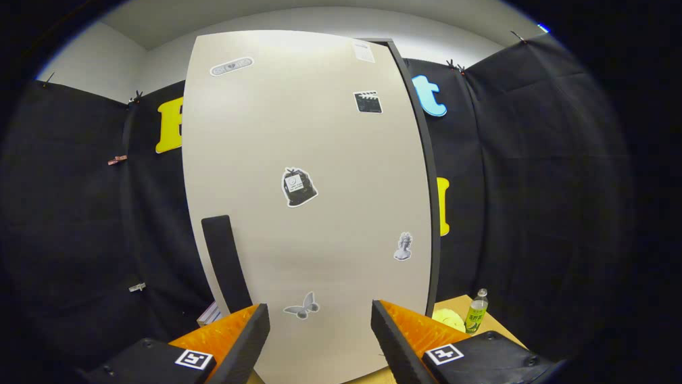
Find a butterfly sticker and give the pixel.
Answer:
(303, 309)

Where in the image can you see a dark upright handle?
(227, 264)

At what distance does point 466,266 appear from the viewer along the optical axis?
3.551ft

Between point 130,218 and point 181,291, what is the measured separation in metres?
0.469

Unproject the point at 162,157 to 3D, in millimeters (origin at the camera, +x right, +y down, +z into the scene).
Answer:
(-795, -209, 756)

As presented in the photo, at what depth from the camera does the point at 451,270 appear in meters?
1.077

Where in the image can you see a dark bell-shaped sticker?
(298, 186)

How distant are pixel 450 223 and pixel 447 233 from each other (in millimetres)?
63

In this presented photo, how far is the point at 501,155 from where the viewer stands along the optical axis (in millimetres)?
982

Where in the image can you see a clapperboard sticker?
(367, 103)

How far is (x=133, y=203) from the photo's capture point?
69.0 centimetres

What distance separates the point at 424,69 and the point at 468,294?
1597 mm

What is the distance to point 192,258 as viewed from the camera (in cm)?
77.3

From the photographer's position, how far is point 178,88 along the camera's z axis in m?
0.755

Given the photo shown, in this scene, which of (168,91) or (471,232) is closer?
(168,91)

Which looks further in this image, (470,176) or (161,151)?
(470,176)

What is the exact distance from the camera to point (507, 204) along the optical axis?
965 mm

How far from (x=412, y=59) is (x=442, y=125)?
1.741 ft

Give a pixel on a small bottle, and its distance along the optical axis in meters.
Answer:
[476,312], 0.602 meters

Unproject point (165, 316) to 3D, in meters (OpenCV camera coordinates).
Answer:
(-0.851, 0.679, 0.653)

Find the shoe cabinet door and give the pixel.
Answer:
[306, 218]

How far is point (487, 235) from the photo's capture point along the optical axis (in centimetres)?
107.1
